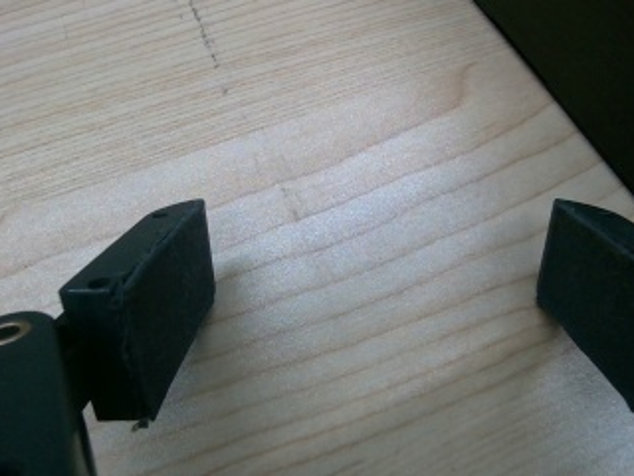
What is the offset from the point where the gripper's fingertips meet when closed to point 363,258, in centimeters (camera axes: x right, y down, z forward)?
(-0.1, 1.0, -0.3)

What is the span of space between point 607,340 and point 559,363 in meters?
0.02

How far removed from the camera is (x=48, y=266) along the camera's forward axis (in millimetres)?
109

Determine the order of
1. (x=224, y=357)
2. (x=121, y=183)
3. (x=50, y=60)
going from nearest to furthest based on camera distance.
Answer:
(x=224, y=357) < (x=121, y=183) < (x=50, y=60)

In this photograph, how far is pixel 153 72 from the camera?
133 millimetres

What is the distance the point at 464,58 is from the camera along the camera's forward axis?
12.9 centimetres

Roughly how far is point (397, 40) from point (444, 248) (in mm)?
71

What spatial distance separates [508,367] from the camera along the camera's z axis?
0.300 ft

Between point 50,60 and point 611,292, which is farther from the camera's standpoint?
point 50,60

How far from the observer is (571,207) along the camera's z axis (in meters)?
0.08

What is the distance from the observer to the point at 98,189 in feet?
0.38

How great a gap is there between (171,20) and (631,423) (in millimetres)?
167

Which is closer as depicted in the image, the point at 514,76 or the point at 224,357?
the point at 224,357

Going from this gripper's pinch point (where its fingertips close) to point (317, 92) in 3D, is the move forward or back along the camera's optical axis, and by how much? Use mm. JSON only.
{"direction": "forward", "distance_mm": 19}

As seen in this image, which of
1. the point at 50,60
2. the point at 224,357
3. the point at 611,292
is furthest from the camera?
the point at 50,60

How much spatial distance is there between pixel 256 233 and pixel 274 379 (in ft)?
0.12

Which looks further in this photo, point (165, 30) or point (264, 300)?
point (165, 30)

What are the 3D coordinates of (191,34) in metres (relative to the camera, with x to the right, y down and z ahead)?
(-0.040, -0.064, 0.139)

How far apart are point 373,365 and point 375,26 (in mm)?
105

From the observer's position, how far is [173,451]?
90mm

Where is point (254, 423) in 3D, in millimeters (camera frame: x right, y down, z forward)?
(-13, 39, 91)

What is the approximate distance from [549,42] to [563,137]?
0.087ft

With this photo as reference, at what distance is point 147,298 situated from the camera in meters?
0.07

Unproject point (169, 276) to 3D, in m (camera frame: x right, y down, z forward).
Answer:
(-0.025, 0.007, 0.076)

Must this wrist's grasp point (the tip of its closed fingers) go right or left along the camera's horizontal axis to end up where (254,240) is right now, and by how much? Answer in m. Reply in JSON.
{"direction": "left", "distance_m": 0.028}

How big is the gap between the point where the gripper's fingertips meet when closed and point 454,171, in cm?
2.8

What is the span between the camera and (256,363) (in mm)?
96
